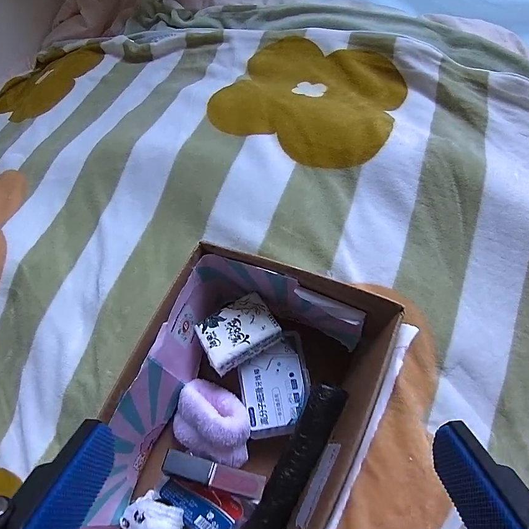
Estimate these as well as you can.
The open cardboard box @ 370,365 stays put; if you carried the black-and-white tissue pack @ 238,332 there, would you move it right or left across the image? Right.
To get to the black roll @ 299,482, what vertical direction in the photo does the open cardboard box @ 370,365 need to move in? Down.
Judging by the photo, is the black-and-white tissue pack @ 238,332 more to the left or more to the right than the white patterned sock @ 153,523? Right.
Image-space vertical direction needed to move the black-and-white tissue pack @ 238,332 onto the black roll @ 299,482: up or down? Down.
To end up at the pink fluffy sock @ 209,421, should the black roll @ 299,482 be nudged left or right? Left.
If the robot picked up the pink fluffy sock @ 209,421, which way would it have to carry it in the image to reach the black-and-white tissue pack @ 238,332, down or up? Up.
